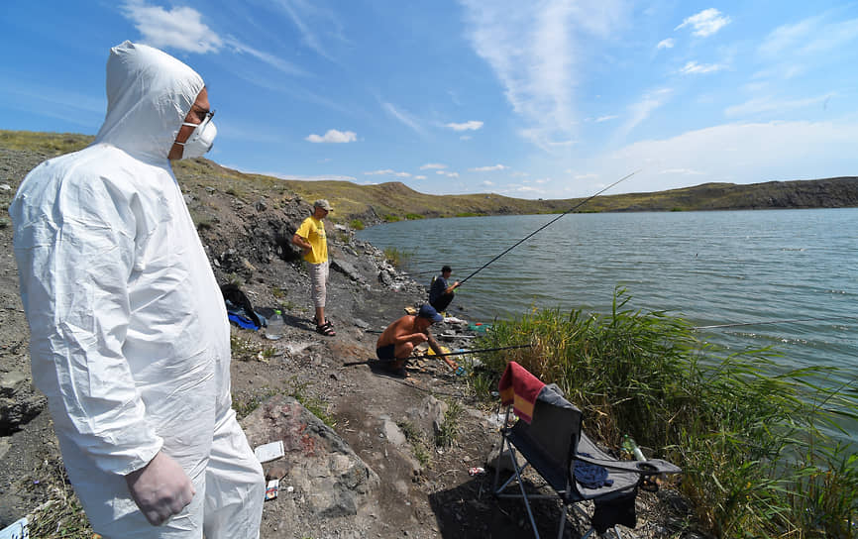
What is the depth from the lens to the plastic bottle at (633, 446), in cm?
400.0
